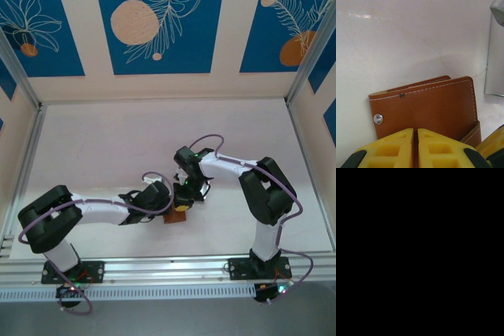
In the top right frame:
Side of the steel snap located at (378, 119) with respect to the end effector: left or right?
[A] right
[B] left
[B] left
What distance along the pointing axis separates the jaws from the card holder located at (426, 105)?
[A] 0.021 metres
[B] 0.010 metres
[B] 0.010 metres
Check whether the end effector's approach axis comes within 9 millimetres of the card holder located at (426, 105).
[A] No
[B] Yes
[A] No
